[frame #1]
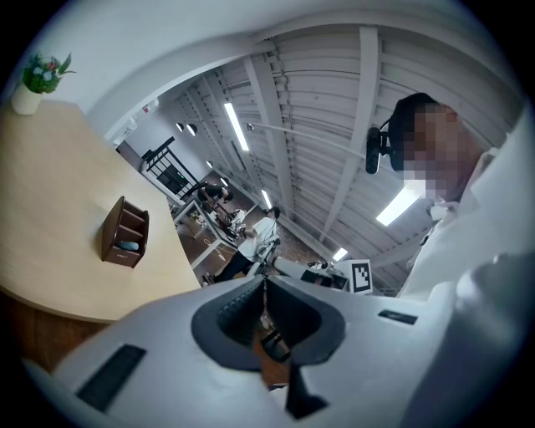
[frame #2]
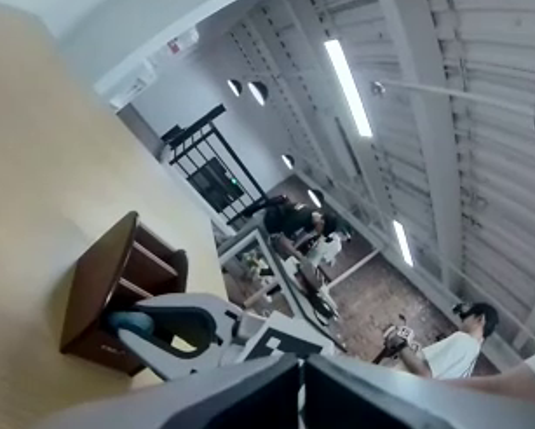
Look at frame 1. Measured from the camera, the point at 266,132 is 2.13 m away.
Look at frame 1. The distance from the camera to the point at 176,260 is 0.46 m.
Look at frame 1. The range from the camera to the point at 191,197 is 2.19 m.
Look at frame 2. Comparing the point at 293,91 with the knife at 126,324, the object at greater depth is the point at 293,91.
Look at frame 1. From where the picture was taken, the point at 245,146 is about 2.66 m away.
